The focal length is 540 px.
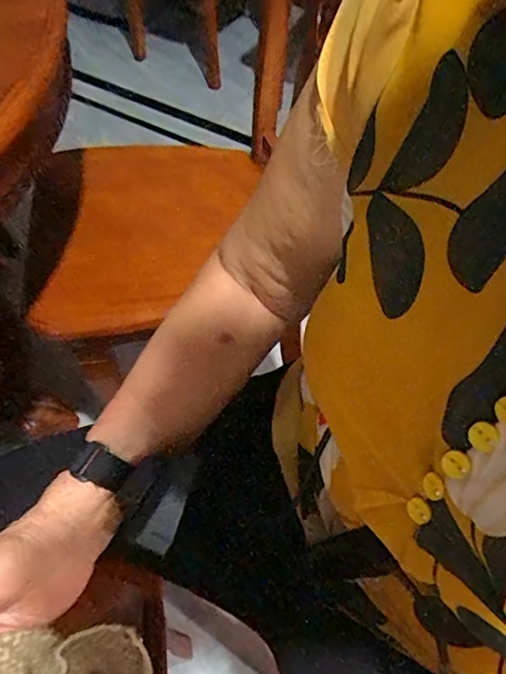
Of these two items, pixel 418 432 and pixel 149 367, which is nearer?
pixel 418 432

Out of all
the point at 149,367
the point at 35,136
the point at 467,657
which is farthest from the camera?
the point at 35,136

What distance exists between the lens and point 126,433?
0.390 meters

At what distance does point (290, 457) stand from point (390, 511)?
22.0 centimetres

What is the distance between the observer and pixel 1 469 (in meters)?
1.112

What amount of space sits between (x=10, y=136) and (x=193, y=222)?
427 millimetres

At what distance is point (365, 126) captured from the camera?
0.256 metres

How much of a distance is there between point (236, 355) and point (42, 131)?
39.4cm

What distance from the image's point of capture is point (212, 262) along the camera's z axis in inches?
16.78

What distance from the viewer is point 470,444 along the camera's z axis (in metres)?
0.222

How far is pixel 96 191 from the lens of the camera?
37.97 inches

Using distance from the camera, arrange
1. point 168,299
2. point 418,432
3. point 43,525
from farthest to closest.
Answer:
point 168,299 > point 43,525 > point 418,432

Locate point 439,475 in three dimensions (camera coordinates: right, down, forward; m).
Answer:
(0.085, 0.063, 0.232)

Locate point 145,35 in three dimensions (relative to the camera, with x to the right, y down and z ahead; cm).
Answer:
(-36.6, -107.2, 203.6)

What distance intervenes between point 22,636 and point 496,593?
298mm

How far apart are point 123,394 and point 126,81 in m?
1.980

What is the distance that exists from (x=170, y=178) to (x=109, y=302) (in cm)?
29.9

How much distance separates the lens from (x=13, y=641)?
353 mm

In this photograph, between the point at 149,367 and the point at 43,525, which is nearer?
the point at 43,525

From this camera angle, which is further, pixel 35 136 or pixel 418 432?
pixel 35 136

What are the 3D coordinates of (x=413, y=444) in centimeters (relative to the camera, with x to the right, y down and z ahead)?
(7.7, 5.2, 24.8)

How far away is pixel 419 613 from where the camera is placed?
32.3 centimetres

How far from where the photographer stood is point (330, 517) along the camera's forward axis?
40.9cm
